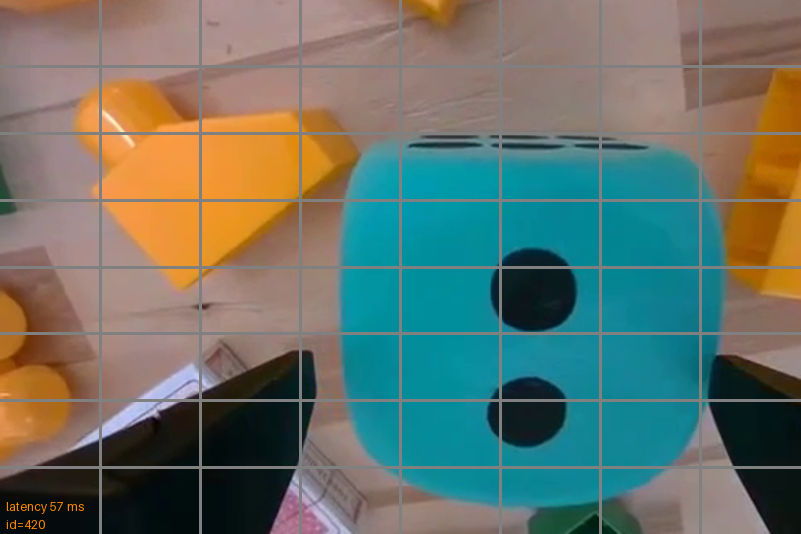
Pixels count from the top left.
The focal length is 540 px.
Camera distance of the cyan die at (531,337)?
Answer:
11 cm.
